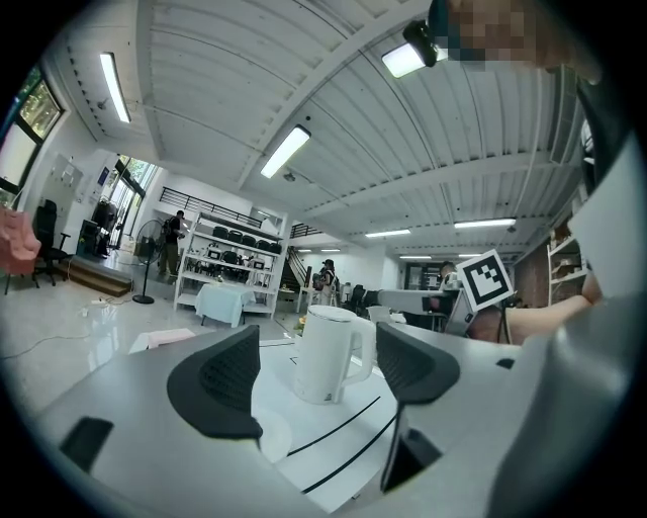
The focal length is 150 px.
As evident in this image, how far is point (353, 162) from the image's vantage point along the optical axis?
6.788 ft

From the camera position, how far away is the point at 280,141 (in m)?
1.831

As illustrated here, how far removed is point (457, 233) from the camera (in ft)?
10.549

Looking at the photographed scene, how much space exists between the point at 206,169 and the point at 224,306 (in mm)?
2824

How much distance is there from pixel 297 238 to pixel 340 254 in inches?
66.10

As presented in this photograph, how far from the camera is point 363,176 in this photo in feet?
7.683

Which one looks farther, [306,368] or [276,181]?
[276,181]

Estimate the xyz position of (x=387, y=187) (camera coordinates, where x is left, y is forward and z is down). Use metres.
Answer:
(-1.112, 2.333, -1.135)

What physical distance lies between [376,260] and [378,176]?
3.224 metres

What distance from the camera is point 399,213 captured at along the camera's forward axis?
3.232 metres

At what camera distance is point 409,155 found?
166.1cm

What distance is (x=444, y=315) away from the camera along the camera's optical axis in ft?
0.530

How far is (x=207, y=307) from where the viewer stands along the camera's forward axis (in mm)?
1827

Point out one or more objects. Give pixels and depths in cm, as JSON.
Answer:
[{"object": "kettle", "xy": [329, 353], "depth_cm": 30.4}]

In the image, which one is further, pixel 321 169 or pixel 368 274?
pixel 368 274

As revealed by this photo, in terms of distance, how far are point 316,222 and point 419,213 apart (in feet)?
8.779

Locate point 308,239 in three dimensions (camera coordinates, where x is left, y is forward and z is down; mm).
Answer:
(463, 5393, -556)

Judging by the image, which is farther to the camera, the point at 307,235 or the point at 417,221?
the point at 307,235
